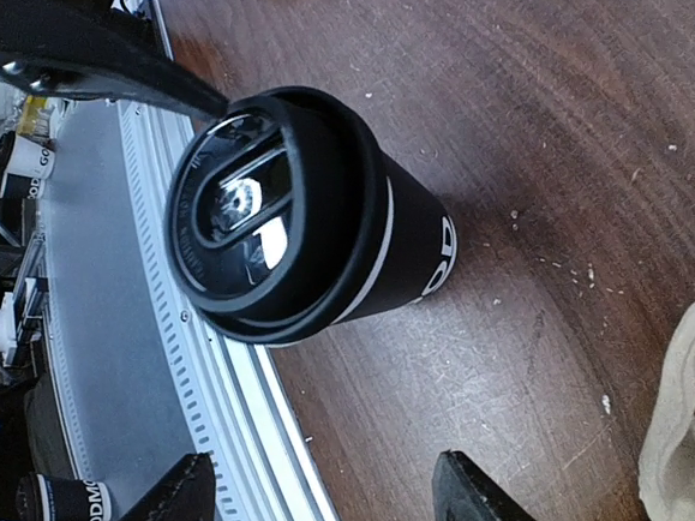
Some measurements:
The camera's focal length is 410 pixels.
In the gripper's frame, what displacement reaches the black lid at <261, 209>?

1.8 cm left, 5.4 cm up, 4.8 cm forward

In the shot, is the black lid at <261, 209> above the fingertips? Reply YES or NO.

YES

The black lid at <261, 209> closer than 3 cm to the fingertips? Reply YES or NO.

NO

